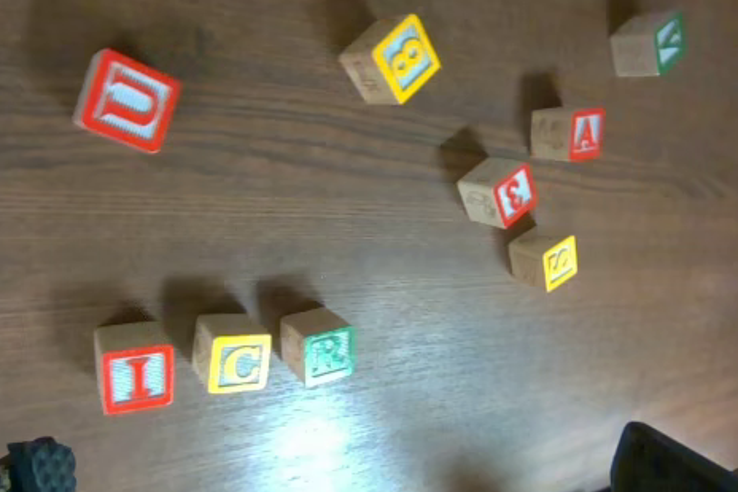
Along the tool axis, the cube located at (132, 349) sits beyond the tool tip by 12 cm.
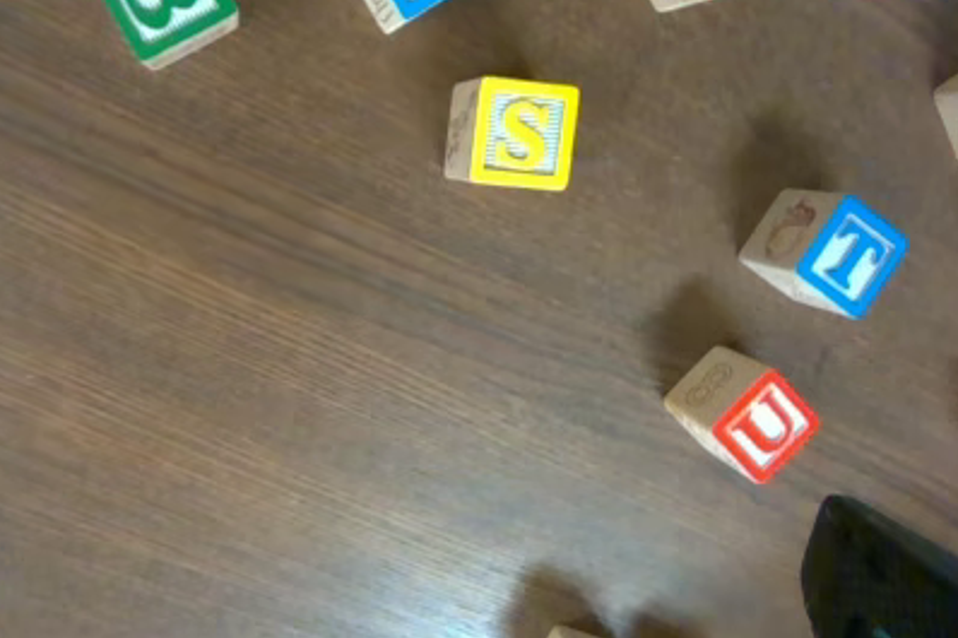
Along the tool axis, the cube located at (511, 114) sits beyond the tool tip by 15 cm.
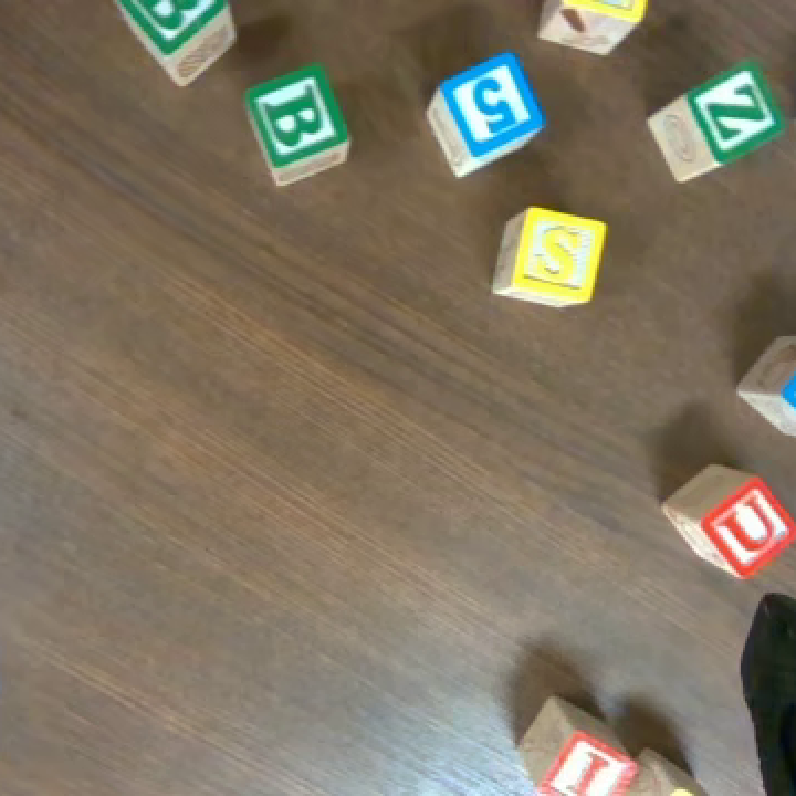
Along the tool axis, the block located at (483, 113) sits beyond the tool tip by 21 cm.
